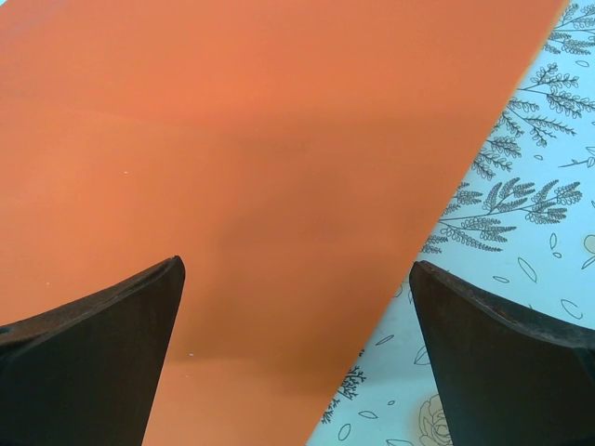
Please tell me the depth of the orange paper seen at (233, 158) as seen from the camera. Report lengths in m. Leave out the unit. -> 0.190
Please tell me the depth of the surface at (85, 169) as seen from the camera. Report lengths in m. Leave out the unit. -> 0.192
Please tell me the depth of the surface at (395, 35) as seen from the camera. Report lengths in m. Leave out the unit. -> 0.208
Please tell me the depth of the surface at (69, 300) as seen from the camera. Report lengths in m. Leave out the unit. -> 0.174
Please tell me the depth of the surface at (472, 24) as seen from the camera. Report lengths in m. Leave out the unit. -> 0.208
